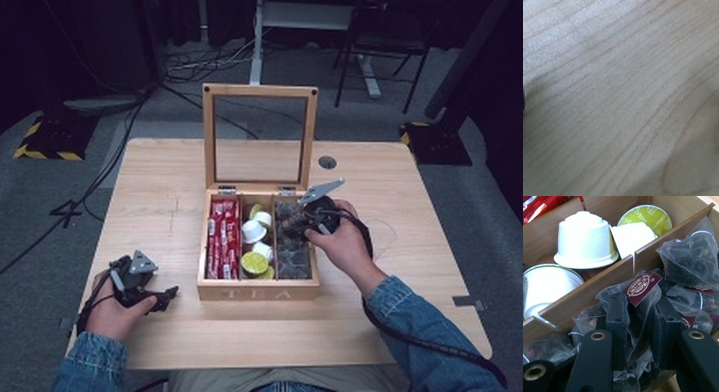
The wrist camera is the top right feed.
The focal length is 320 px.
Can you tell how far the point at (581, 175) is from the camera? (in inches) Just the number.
3.8
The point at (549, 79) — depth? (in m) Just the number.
0.105
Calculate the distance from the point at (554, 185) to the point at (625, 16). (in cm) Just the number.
6.2
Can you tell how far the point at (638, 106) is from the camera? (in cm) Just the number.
10.4
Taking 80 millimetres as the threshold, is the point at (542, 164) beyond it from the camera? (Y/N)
Y
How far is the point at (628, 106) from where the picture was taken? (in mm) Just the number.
104
